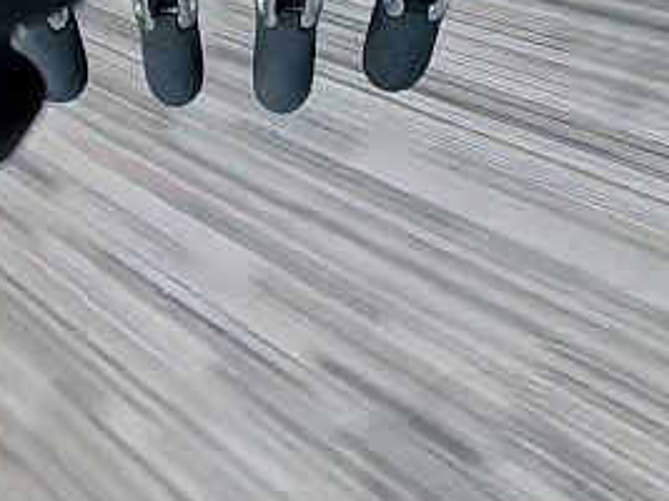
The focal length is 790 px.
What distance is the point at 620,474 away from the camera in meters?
0.639

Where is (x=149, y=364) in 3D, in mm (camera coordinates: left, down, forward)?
(199, 123, 829)

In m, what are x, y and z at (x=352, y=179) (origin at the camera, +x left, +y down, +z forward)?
(-0.015, -0.068, 0.775)

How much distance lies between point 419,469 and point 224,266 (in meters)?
0.281

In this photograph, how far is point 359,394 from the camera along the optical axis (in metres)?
0.729

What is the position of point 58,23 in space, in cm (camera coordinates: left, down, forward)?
(4.3, -3.6, 12.0)

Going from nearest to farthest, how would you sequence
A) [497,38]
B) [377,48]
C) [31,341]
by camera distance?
[377,48]
[497,38]
[31,341]

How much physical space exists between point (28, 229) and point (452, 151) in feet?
1.699

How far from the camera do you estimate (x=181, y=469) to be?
78.9 cm

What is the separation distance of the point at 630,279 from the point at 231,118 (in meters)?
0.414

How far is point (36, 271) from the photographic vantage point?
91.6cm

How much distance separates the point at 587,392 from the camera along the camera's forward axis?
65.8cm

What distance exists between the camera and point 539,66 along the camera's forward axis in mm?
725

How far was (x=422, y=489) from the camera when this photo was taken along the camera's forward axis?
2.269 feet

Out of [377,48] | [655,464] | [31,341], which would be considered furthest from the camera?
[31,341]

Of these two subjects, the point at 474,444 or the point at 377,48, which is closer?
the point at 377,48

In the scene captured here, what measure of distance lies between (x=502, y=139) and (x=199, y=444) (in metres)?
0.410

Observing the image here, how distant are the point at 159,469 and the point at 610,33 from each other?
58.0 centimetres

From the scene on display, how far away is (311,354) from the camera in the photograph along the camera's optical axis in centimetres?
75.7

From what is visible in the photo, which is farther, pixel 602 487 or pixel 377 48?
pixel 602 487

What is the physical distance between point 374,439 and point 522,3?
0.406 metres

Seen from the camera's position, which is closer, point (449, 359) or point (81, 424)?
point (449, 359)

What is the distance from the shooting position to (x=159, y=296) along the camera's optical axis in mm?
838
